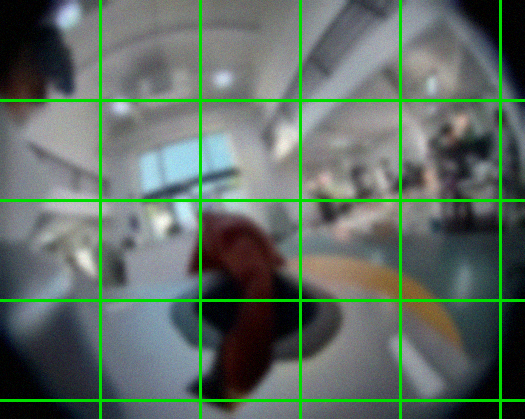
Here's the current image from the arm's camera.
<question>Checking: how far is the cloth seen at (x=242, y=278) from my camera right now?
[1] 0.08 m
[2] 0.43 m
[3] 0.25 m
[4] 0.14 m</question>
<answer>1</answer>
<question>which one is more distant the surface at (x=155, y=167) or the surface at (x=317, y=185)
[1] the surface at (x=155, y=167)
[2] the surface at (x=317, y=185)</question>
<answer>2</answer>
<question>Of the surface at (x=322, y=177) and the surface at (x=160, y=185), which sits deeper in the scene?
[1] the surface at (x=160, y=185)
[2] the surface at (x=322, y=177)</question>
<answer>2</answer>
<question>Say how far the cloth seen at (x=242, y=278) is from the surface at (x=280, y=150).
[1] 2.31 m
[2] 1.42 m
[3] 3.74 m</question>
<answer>3</answer>
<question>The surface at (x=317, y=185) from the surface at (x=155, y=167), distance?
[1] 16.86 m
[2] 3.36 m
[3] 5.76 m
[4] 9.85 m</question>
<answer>3</answer>
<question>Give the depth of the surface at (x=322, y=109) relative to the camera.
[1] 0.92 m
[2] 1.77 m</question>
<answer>2</answer>
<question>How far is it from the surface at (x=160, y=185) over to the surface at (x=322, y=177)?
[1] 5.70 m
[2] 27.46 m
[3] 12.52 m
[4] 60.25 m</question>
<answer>1</answer>
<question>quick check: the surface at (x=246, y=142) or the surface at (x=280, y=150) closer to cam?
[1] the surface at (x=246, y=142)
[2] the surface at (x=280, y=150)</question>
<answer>2</answer>
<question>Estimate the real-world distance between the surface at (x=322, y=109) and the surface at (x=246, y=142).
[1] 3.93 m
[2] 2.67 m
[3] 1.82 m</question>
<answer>2</answer>
